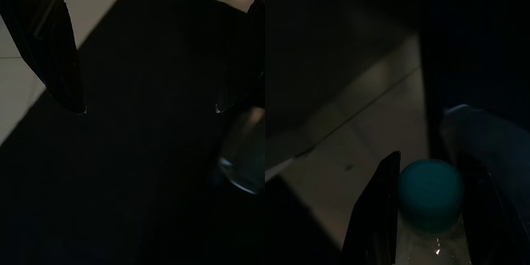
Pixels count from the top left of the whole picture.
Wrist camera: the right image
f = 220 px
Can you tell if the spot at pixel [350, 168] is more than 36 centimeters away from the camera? Yep.
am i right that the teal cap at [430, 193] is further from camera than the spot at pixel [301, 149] Nope.
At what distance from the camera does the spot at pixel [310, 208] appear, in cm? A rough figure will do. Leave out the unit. 72
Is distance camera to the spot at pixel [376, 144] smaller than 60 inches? Yep.
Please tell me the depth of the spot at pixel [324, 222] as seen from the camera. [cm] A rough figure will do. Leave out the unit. 73
